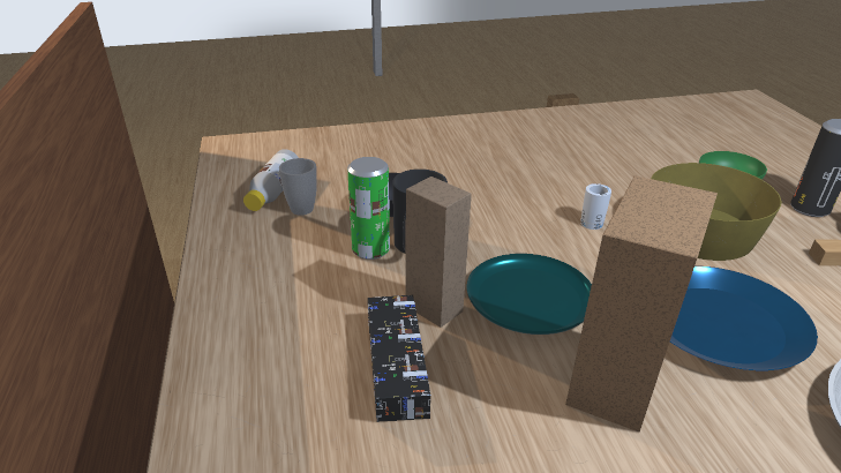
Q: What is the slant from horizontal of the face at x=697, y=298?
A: 0°
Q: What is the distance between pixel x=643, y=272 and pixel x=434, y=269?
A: 24 cm
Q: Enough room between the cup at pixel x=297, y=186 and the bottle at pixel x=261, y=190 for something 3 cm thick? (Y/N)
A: N
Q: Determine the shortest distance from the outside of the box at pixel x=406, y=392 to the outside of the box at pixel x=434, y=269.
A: 1 cm
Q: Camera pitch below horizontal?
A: 33°
